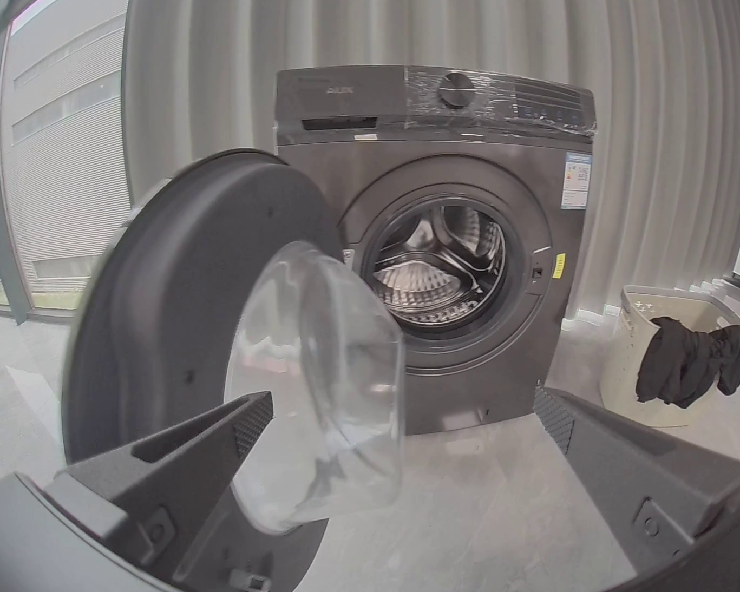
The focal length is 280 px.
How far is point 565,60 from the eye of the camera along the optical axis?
0.595 m

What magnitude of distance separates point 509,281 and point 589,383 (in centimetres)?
62.1

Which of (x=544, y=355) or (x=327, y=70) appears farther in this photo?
(x=544, y=355)

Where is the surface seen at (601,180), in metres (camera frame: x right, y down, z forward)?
(0.880, -0.416, 0.802)

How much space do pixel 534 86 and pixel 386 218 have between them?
360 mm

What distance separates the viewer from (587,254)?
3.121 ft

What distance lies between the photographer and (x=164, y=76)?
2.120 ft

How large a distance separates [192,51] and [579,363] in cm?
169.3

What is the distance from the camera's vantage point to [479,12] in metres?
0.588

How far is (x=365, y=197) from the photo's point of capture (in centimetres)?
44.9

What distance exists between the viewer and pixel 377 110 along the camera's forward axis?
37.5 cm

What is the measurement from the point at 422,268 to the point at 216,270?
0.692 meters

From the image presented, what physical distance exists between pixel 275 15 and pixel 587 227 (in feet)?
4.443

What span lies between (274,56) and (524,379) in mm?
1162

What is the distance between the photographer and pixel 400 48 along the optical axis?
669 millimetres

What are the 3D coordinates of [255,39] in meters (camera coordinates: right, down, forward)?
(-0.361, -0.730, 0.591)

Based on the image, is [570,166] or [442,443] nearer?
[570,166]

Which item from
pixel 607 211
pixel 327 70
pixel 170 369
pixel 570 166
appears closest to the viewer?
pixel 170 369

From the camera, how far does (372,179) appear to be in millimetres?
434

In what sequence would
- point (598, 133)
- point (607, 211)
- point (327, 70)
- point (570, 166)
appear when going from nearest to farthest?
point (327, 70) < point (570, 166) < point (598, 133) < point (607, 211)

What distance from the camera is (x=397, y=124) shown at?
38.8 centimetres

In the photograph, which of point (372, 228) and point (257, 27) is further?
point (257, 27)

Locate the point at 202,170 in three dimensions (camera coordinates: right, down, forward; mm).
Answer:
(-107, -75, 153)
